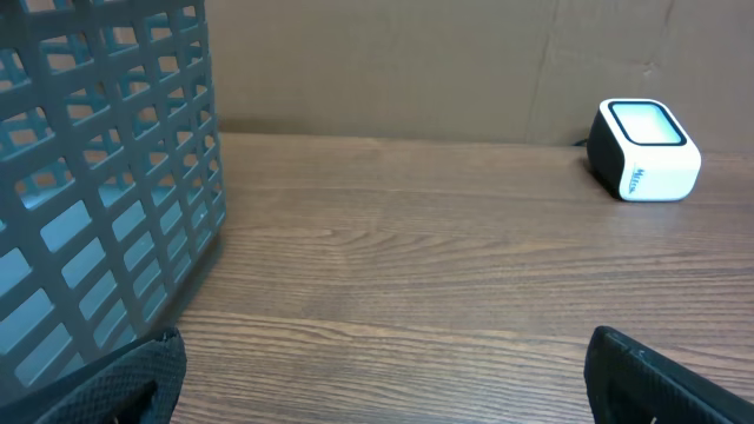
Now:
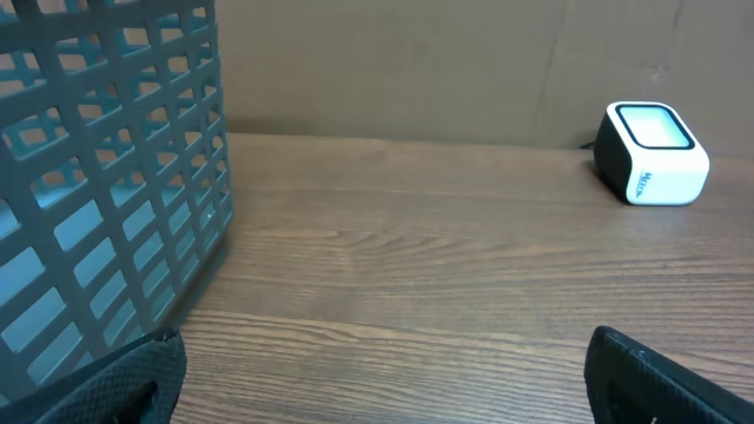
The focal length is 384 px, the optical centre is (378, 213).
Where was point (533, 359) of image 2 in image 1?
[526, 356]
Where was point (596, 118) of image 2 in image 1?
[589, 115]
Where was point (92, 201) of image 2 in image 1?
[80, 202]
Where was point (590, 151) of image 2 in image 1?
[584, 148]
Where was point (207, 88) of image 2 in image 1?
[198, 88]
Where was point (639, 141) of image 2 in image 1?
[631, 138]
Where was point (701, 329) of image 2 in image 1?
[693, 324]
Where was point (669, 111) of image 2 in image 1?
[661, 107]
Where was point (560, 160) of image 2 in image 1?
[553, 158]
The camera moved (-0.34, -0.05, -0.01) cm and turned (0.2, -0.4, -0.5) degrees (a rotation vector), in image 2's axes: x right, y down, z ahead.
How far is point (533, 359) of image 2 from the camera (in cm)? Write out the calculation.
Match in image 1: (526, 356)
Lens distortion: small
With the camera's turn undone = (526, 356) rotated by (-0.2, 0.4, 0.5) degrees = (528, 359)
Disparity in x = 528 − 533 = -5 px, too small to triangulate
Depth ≈ 28.1 cm
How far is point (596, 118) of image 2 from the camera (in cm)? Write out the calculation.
Match in image 1: (589, 115)
Lens distortion: small
With the camera's turn undone = (589, 115) rotated by (-0.2, 0.4, 0.5) degrees = (593, 118)
Disparity in x = 593 − 596 = -3 px, too small to triangulate
Depth ≈ 56.7 cm
